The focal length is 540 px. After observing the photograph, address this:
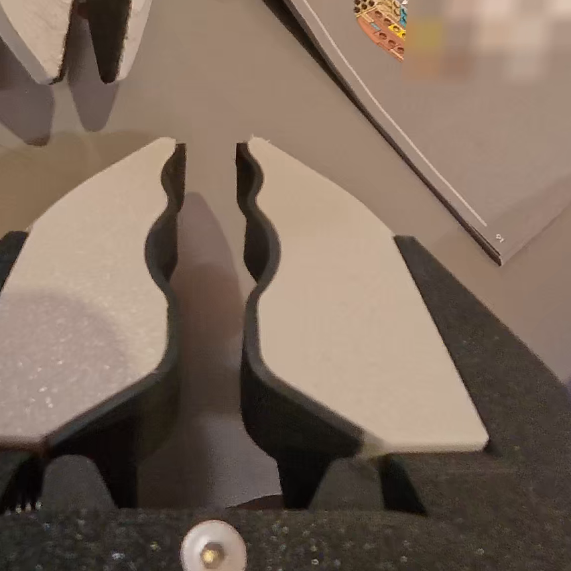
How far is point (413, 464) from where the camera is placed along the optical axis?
69mm

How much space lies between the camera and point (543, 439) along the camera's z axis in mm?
74

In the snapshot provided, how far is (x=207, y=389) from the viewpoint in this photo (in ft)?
0.535

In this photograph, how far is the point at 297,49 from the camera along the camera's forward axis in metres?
0.215

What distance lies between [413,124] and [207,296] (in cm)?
11.4

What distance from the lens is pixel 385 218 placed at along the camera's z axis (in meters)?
0.203

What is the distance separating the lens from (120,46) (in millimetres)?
137

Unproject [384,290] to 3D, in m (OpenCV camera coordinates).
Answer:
(0.015, 0.000, 0.089)

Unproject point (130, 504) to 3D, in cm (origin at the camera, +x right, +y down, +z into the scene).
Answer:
(-4.1, 5.5, 14.8)

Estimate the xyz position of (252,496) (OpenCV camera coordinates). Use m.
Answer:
(-0.010, 0.055, 0.159)

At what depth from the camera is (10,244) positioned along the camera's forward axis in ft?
0.284

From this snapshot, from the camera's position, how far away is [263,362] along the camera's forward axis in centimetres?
7.6

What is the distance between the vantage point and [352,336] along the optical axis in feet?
0.266
